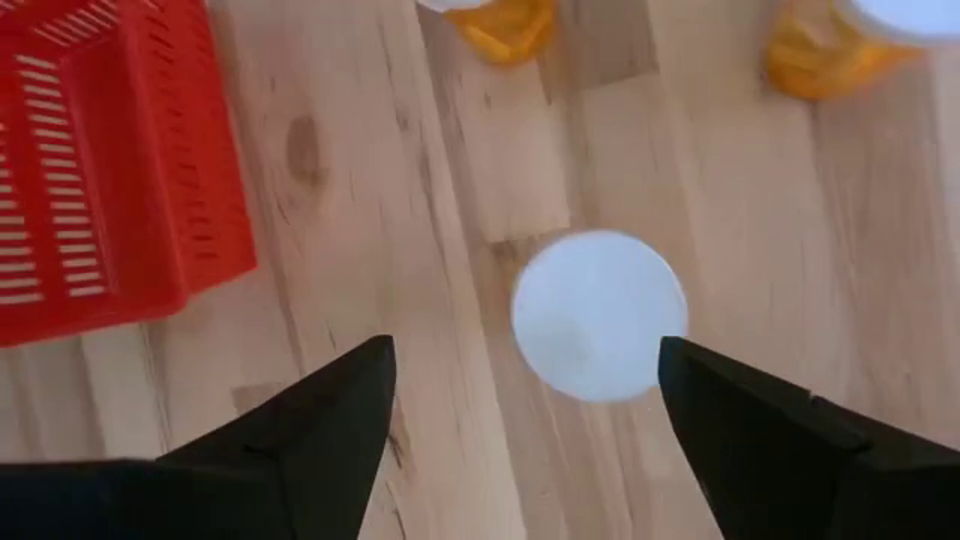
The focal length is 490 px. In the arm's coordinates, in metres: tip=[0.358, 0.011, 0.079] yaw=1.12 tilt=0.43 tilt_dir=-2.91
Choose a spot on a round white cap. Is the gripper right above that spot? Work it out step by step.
Round white cap: pixel (597, 294)
Going straight down, the gripper lands at: (547, 339)
Gap right in the image: about 0.013 m
Gap up in the image: about 0.013 m
Image right, in the arm's axes = (cos(yaw), sin(yaw)) = (cos(1.12), sin(1.12)) = (0.436, 0.900)
Image up, in the arm's axes = (-sin(yaw), cos(yaw)) = (-0.900, 0.436)
Move = gap right * image right + gap up * image up = 0.013 * (0.436, 0.900) + 0.013 * (-0.900, 0.436) = (-0.006, 0.017) m
Goal = tip + move = (0.358, 0.011) + (-0.006, 0.017) = (0.352, 0.028) m
Length of the move = sqrt((-0.006)^2 + 0.017^2) = 0.018 m
Lined up (within 0.02 m)? 0.018 < 0.02, so yes
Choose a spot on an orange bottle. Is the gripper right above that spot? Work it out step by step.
Orange bottle: pixel (504, 27)
Going straight down, the gripper lands at: (547, 339)
Gap right in the image: about -0.024 m
Gap up in the image: about 0.106 m
Image right, in the arm's axes = (cos(yaw), sin(yaw)) = (cos(1.12), sin(1.12)) = (0.436, 0.900)
Image up, in the arm's axes = (-sin(yaw), cos(yaw)) = (-0.900, 0.436)
Move = gap right * image right + gap up * image up = -0.024 * (0.436, 0.900) + 0.106 * (-0.900, 0.436) = (-0.106, 0.025) m
Goal = tip + move = (0.358, 0.011) + (-0.106, 0.025) = (0.252, 0.036) m
Length of the move = sqrt((-0.106)^2 + 0.025^2) = 0.109 m
Lined up (within 0.02 m)? 0.109 >= 0.02, so no
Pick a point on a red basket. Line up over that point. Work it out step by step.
Red basket: pixel (125, 222)
Going straight down, the gripper lands at: (547, 339)
Gap right in the image: about -0.220 m
Gap up in the image: about 0.040 m
Image right, in the arm's axes = (cos(yaw), sin(yaw)) = (cos(1.12), sin(1.12)) = (0.436, 0.900)
Image up, in the arm's axes = (-sin(yaw), cos(yaw)) = (-0.900, 0.436)
Move = gap right * image right + gap up * image up = -0.220 * (0.436, 0.900) + 0.040 * (-0.900, 0.436) = (-0.132, -0.181) m
Goal = tip + move = (0.358, 0.011) + (-0.132, -0.181) = (0.226, -0.170) m
Length of the move = sqrt((-0.132)^2 + (-0.181)^2) = 0.224 m
Already lined up (within 0.02 m)? 0.224 >= 0.02, so no
